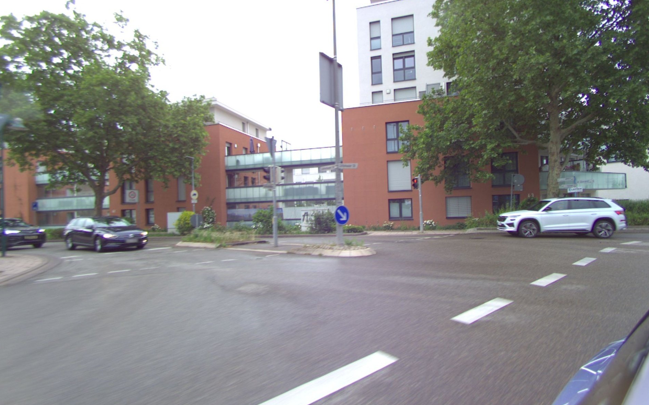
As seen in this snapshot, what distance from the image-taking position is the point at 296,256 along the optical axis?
33.0 ft

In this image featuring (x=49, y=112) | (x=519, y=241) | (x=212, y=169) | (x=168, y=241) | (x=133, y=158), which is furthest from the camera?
(x=212, y=169)

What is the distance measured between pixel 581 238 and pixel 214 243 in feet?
47.6

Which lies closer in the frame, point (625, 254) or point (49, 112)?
point (625, 254)

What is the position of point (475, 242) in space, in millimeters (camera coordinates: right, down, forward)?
(5402, 1396, 12343)

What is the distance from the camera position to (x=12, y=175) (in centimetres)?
3683

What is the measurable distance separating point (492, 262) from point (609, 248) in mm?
5066

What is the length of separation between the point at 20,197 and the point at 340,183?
35.5 meters

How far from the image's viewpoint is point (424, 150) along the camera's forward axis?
18.4m

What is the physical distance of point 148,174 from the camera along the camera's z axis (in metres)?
25.5

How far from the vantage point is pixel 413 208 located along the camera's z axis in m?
25.7

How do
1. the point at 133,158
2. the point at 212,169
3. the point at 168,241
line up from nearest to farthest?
the point at 168,241
the point at 133,158
the point at 212,169

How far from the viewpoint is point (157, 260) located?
10.4m

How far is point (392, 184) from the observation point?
26.2 metres

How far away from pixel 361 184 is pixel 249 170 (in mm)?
11139

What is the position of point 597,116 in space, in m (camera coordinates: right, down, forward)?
(15.62, -4.77, 19.74)

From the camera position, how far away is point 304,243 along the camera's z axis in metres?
13.5

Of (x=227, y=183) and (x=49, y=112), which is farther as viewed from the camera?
(x=227, y=183)

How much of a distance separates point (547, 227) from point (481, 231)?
3228mm

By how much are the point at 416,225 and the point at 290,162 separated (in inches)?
450

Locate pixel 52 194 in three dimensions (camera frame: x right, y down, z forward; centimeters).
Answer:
(-3135, -89, 3868)

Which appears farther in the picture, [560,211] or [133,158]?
[133,158]

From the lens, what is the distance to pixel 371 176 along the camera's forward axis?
26369mm
